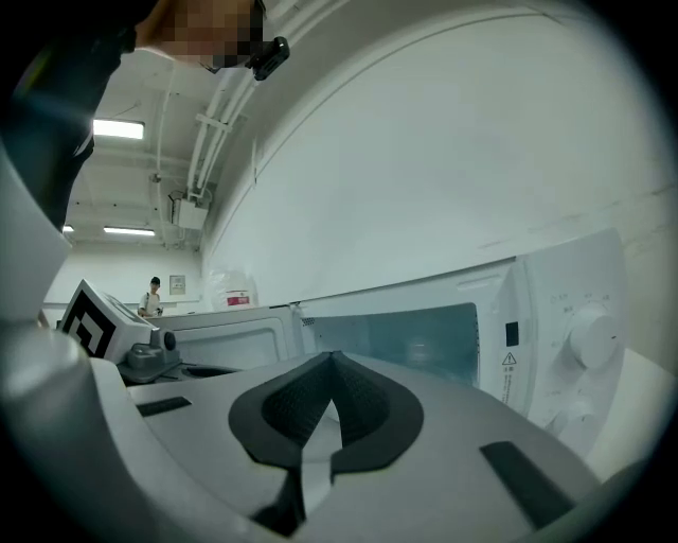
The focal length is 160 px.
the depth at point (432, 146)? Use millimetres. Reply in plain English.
Measured from the camera, point (432, 146) is 379 millimetres away.
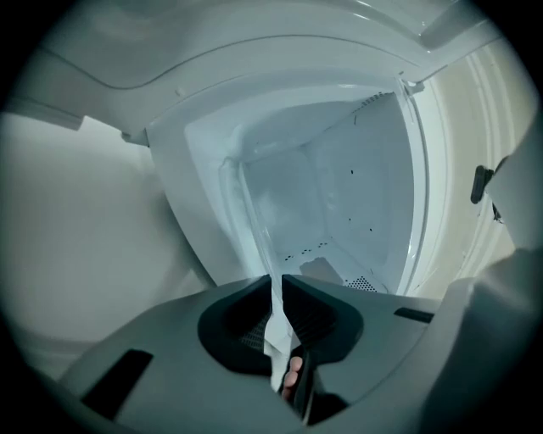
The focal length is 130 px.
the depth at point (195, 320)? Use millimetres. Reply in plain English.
Measured from the camera, point (195, 320) is 45 millimetres away.
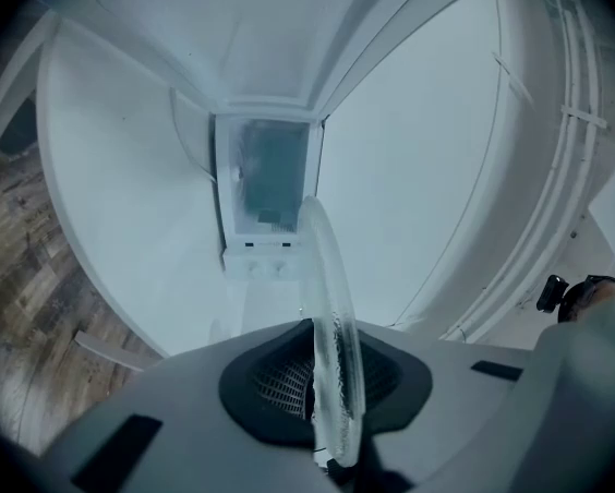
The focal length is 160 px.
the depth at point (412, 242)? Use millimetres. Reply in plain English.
Measured from the camera, point (412, 242) is 935 millimetres away.
